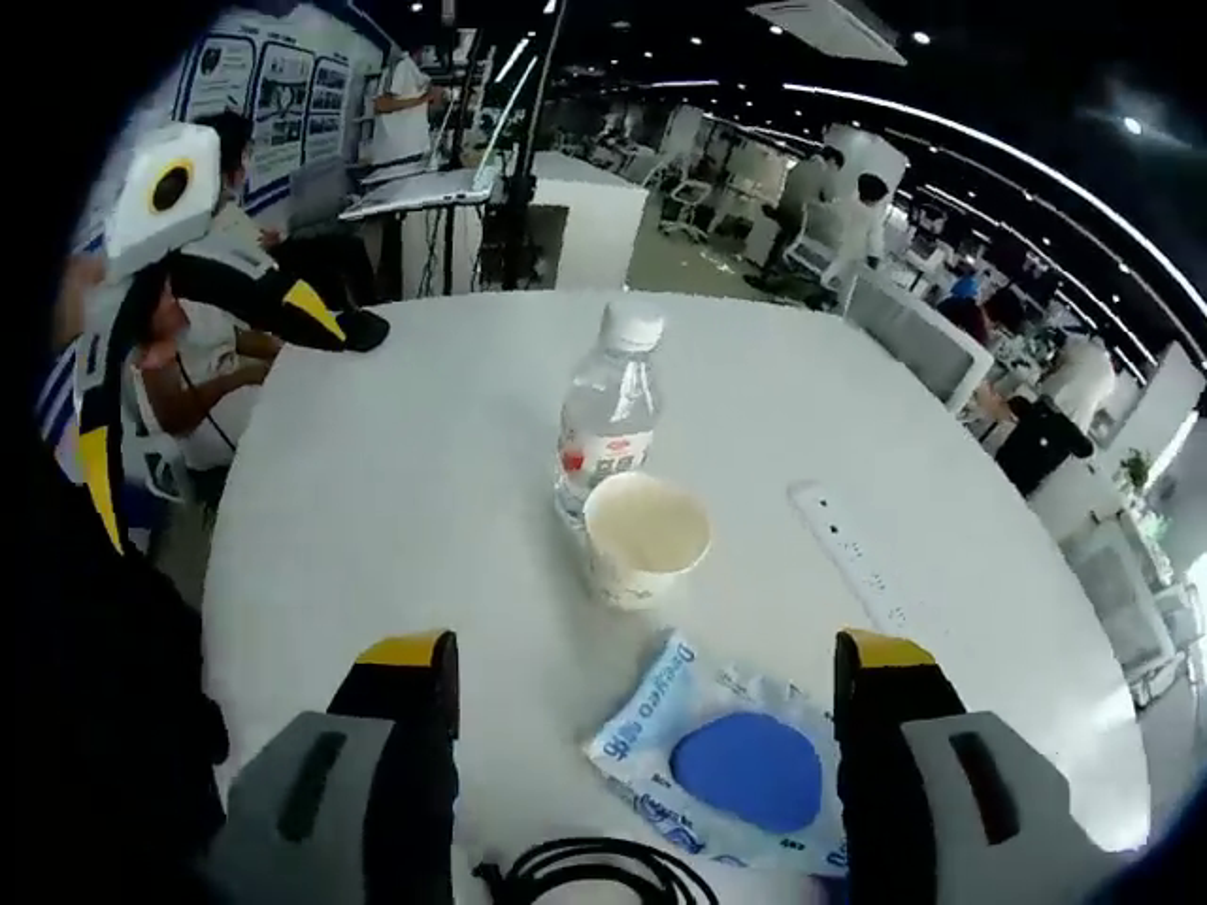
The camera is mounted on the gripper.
Operator: Suppose the white power strip at [823, 513] is pushed on its right side, camera view. Does it slide toward the bottle at [613, 404]? Format: JSON
Robot: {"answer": "yes"}
Operator: If a person described the bottle at [613, 404] as being to the left of the white power strip at [823, 513] here, did they make an error? Format: JSON
Robot: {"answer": "no"}
